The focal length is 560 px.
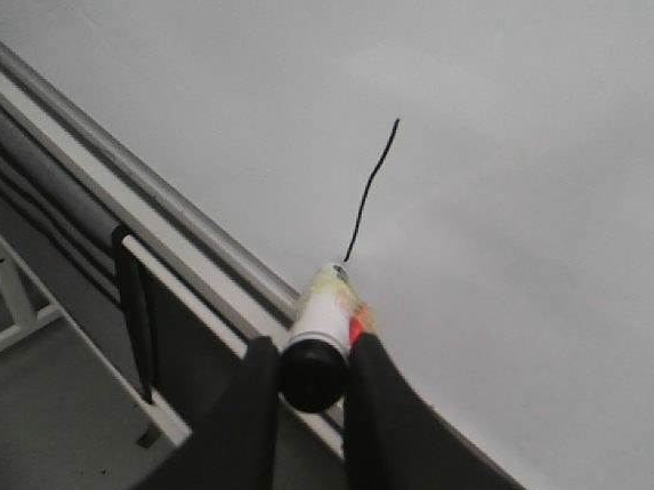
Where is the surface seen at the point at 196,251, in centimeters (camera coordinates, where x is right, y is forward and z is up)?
(-8.5, 36.2, -0.4)

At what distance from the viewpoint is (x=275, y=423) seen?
92 millimetres

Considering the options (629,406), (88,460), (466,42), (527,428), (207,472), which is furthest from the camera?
(88,460)

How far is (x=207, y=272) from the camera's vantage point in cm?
35.4

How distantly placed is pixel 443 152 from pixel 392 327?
0.094 m

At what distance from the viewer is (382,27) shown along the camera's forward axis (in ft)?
0.577

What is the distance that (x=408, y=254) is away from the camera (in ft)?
0.716

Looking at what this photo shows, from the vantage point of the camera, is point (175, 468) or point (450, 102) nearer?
point (175, 468)

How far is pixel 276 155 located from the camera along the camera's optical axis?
0.802 feet

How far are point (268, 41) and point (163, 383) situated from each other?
471 millimetres

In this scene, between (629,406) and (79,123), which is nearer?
(629,406)

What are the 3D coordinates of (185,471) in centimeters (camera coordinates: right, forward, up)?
(-1.7, 7.0, -2.8)

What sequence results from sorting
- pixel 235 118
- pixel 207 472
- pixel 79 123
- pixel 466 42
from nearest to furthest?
pixel 207 472
pixel 466 42
pixel 235 118
pixel 79 123

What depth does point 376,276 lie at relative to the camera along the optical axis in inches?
9.42

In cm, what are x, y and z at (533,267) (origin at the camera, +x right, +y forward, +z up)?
(6.6, 18.2, -0.7)

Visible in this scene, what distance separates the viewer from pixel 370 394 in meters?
0.088

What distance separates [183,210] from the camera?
0.327 meters

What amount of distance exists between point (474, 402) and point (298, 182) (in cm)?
11.8

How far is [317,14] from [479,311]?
0.395 ft

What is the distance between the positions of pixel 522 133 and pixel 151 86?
0.661 ft

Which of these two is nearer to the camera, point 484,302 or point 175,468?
point 175,468

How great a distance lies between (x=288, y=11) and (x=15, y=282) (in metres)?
0.972

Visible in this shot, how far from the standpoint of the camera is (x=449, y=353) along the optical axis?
0.758 ft
